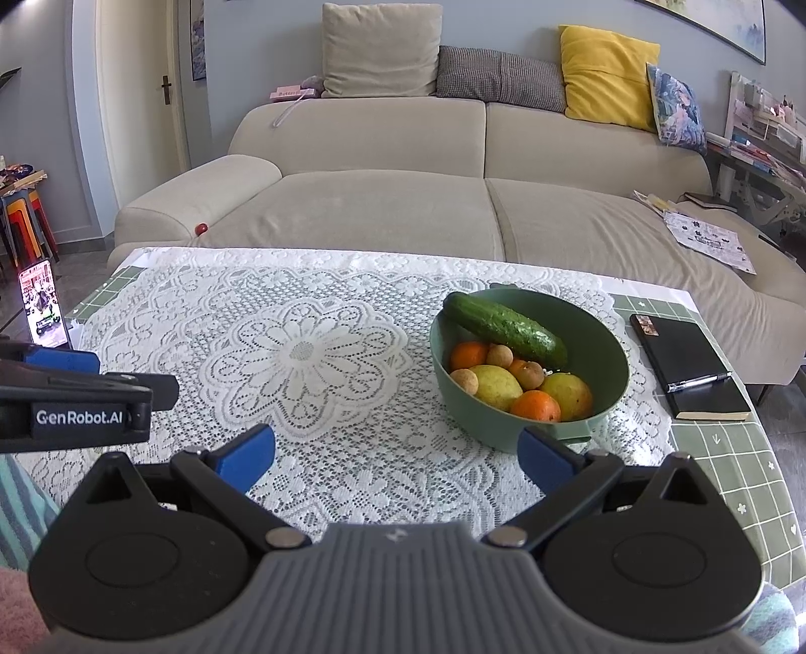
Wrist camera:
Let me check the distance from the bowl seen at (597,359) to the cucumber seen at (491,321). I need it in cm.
~13.1 centimeters
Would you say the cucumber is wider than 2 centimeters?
Yes
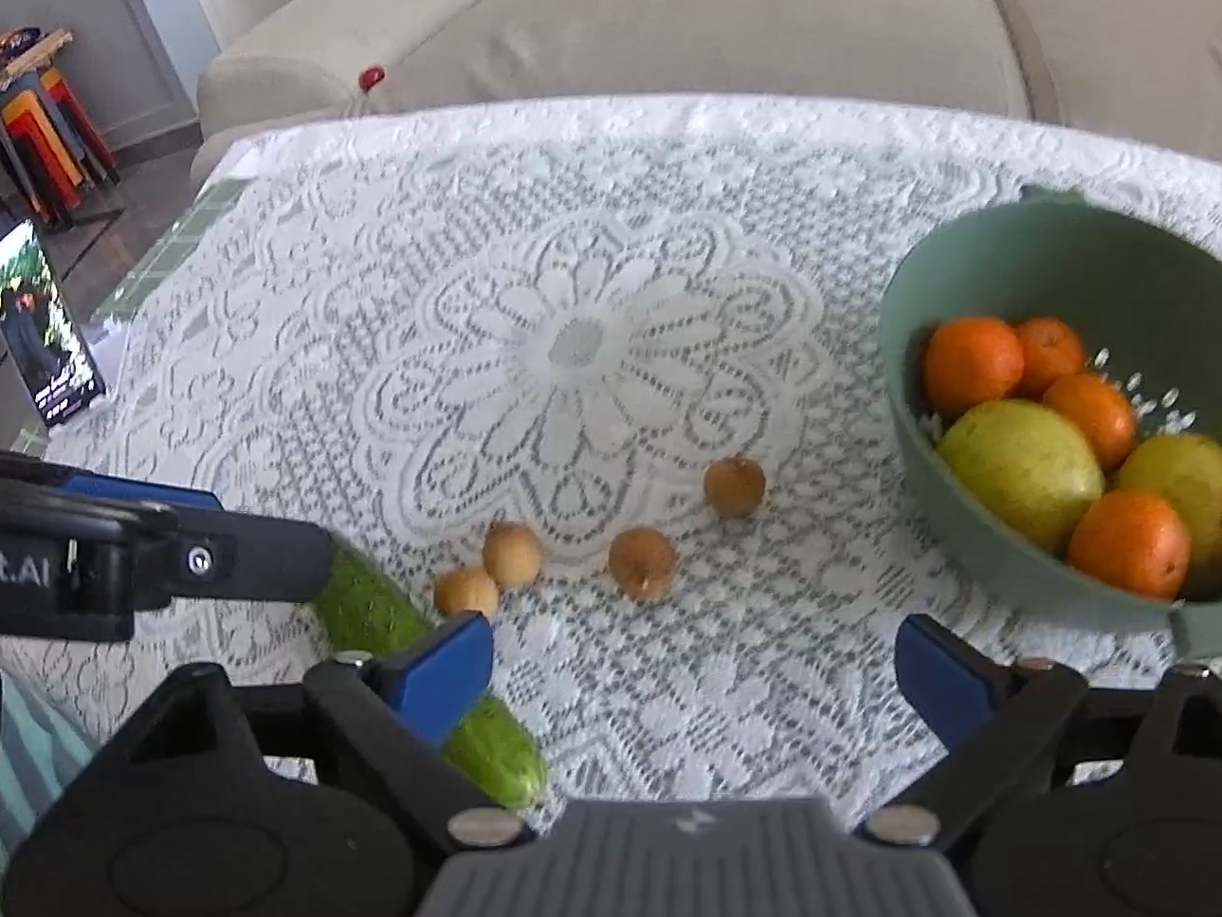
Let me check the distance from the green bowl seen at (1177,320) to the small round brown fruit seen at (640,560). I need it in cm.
~27.5 centimeters
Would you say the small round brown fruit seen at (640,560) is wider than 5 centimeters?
No
